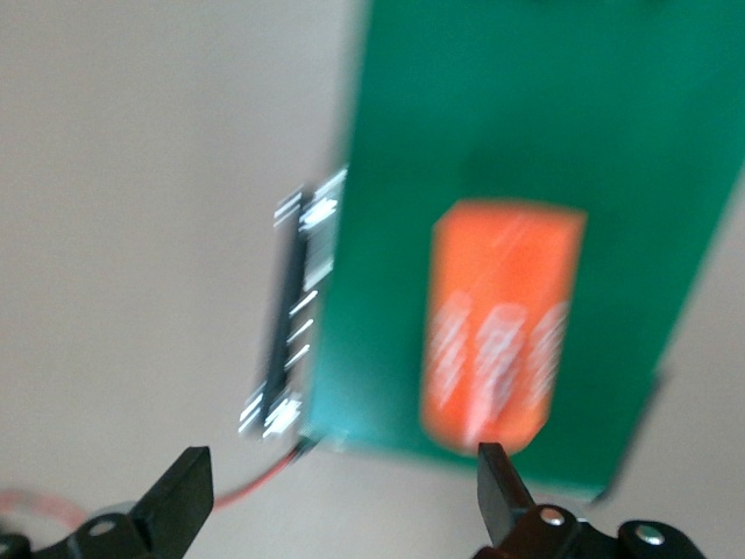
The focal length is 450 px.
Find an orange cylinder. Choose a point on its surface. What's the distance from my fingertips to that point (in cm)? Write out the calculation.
Where the fingertips would meet: pixel (347, 455), depth ≈ 16.4 cm
Orange cylinder: pixel (502, 332), depth ≈ 17.0 cm
Forward = object depth − fingertip depth = 17.0 − 16.4 = 0.6 cm
Right of the fingertips ≈ 5.8 cm
Down from the fingertips ≈ -4.4 cm
Total distance = √(forward² + right² + down²) = √(0.6² + 5.8² + (-4.4)²) = 7.3 cm
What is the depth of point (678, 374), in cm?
25.9
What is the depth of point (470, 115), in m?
0.166
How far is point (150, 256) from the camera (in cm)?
27.6
